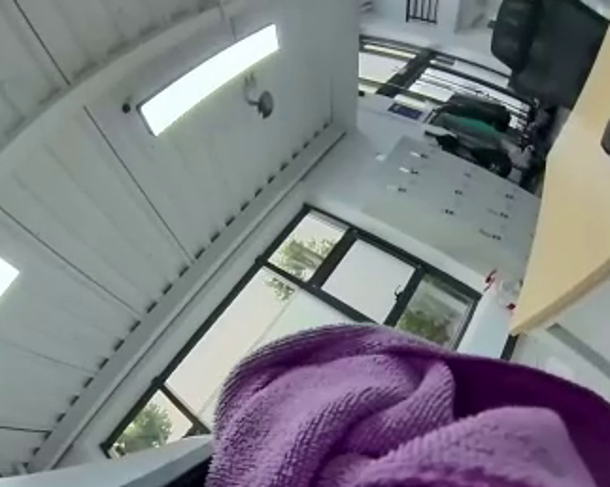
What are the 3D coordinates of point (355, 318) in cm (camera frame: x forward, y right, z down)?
(265.3, 49.7, 69.5)

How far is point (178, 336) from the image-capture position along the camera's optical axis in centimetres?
243.0

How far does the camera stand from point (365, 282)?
2.882m

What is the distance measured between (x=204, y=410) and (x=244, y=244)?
5.474ft

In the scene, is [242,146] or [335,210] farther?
[335,210]

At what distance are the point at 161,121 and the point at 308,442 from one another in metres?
1.699

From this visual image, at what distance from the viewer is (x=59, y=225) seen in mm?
1359

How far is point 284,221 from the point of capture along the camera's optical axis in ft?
10.523

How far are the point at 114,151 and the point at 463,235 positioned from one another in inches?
106.23

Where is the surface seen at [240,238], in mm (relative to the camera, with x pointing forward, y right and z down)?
(2776, -627, -57)

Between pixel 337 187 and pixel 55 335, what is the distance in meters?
2.992

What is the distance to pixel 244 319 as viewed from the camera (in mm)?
2652

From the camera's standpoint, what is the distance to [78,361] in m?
1.736

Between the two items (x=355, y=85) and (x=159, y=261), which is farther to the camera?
(x=355, y=85)

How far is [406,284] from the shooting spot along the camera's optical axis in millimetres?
2866

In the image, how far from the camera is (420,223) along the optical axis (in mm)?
2621

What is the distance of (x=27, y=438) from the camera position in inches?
53.30

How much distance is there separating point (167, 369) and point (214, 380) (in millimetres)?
494

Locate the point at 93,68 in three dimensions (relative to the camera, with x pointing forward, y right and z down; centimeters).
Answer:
(119.5, -105.6, -99.2)

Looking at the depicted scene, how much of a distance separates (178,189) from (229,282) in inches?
42.83

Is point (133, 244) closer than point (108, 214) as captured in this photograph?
No
